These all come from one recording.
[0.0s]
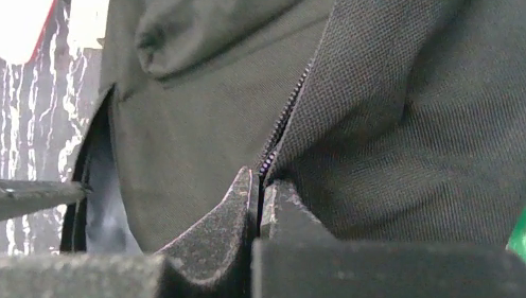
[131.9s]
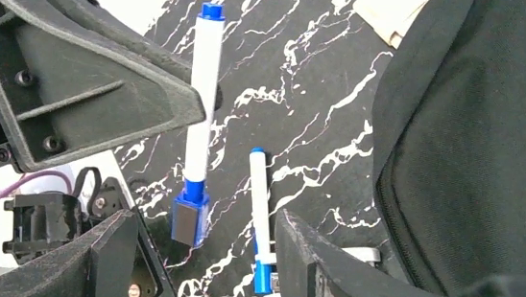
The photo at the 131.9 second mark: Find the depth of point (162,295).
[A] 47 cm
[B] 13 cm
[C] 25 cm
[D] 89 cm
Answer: [A] 47 cm
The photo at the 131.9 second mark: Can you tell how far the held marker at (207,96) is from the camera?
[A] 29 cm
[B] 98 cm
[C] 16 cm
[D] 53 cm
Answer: [C] 16 cm
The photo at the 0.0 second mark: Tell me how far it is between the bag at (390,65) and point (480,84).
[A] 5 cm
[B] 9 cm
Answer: [A] 5 cm
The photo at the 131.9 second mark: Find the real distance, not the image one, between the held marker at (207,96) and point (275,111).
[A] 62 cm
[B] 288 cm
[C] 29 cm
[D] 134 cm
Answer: [C] 29 cm
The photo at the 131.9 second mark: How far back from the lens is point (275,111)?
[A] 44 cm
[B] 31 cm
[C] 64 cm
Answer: [A] 44 cm
